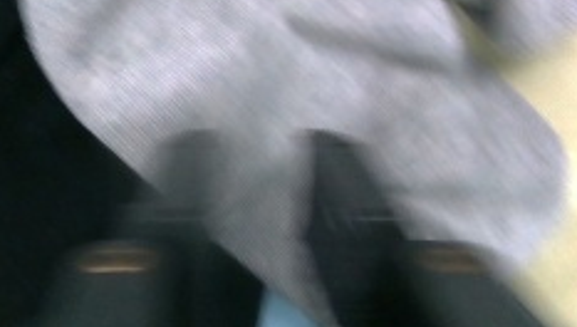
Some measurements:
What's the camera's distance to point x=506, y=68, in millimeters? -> 116 mm.
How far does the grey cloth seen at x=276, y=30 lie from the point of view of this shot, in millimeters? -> 106 mm.
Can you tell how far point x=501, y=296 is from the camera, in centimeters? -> 7.0 cm.
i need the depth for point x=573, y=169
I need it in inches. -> 6.1 in.
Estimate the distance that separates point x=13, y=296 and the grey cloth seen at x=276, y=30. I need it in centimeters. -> 8.5 cm.
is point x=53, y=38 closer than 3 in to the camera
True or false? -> False.
